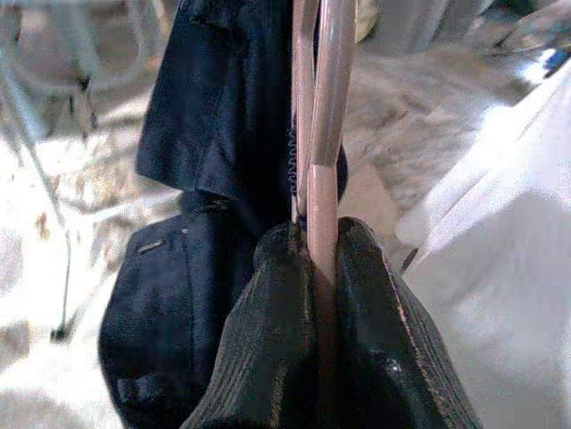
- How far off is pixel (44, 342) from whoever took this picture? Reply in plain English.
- The depth is 31.4 in.
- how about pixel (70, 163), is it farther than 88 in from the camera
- No
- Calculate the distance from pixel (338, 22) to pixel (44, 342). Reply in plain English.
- ~38.2 in
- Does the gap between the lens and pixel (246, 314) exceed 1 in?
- Yes
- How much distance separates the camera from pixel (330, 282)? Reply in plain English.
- Roughly 2.9 in from the viewpoint.
